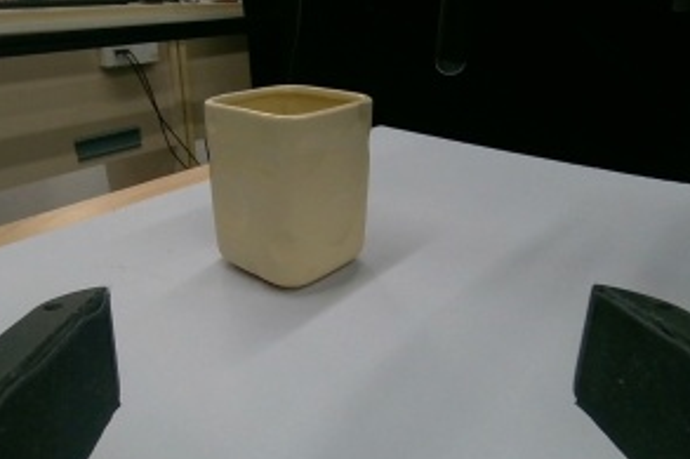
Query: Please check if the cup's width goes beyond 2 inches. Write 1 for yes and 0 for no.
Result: 1
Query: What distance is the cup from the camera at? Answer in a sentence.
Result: The camera depth at the cup is 10.6 inches.
